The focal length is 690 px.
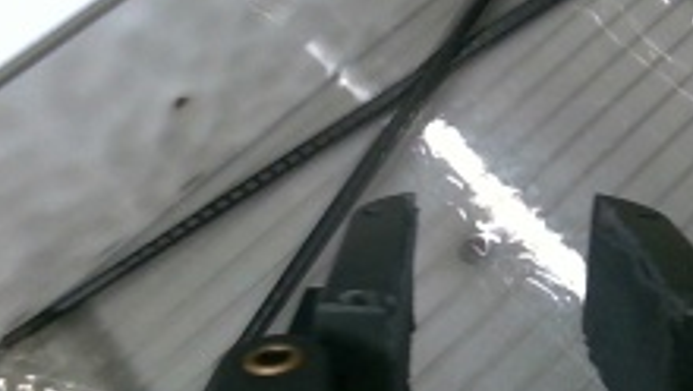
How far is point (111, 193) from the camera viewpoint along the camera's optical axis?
19.8cm

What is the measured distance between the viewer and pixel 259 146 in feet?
0.71

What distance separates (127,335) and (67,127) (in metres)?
0.06

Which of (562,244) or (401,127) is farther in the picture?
(401,127)

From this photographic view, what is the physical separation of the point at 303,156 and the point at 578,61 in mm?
90

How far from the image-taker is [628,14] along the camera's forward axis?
0.685ft

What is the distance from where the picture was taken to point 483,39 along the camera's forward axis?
0.21m

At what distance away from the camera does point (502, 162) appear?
0.653 feet

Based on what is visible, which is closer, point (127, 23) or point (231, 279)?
point (127, 23)

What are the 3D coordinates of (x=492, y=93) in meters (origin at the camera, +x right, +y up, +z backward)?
(0.046, 0.032, -0.208)

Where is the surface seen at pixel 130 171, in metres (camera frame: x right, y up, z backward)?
(-0.058, 0.006, -0.196)

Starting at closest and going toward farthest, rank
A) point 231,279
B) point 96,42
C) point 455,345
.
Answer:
point 96,42
point 455,345
point 231,279

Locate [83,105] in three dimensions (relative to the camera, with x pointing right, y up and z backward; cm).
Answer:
(-6.1, 2.1, -17.1)

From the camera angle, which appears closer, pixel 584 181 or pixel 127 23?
pixel 127 23

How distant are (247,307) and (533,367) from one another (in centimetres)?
8.1

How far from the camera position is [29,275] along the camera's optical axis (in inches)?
7.86

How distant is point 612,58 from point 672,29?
0.02 m

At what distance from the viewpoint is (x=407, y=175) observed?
203 millimetres

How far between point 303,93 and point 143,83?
55 millimetres

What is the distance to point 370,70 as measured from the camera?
0.22 meters

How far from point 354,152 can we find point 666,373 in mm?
151

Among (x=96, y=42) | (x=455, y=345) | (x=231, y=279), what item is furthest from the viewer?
(x=231, y=279)

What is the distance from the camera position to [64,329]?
20.8 centimetres
